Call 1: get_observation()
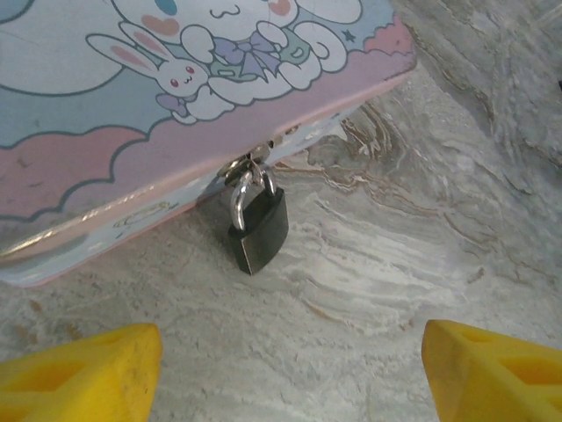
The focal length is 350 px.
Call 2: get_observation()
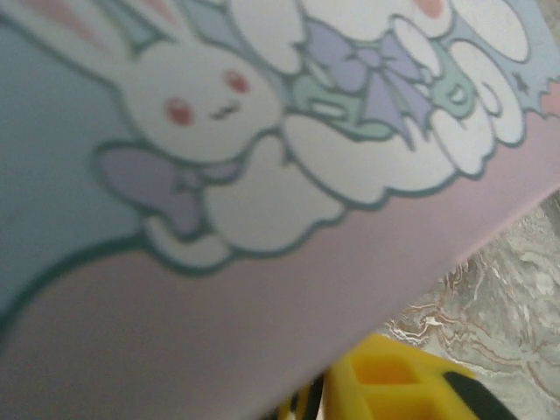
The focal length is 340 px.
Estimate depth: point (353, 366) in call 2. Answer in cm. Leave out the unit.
6.8
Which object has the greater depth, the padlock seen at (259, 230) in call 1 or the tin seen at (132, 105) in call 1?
padlock
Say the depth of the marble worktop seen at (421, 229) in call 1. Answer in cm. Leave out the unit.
23.0
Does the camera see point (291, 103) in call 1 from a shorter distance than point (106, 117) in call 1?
No
